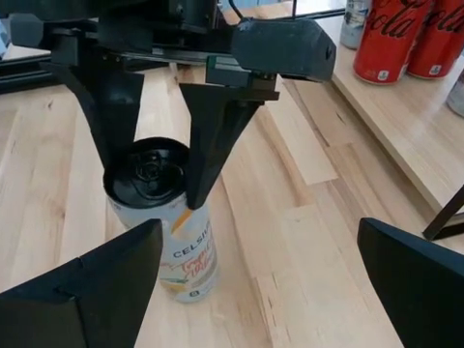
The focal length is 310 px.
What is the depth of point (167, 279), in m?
0.24
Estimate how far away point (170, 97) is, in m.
0.49
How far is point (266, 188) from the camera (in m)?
0.37
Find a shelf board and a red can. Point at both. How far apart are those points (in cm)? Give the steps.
Shelf board: pixel (437, 144), depth ≈ 34.1 cm
Red can: pixel (394, 22), depth ≈ 34.7 cm
Difference across the image ≈ 14.4 cm
Depth difference = 34.7 - 34.1 = 0.6 cm
Total distance = √(difference across the image² + depth difference²) = √(14.4² + 0.6²) = 14.4 cm
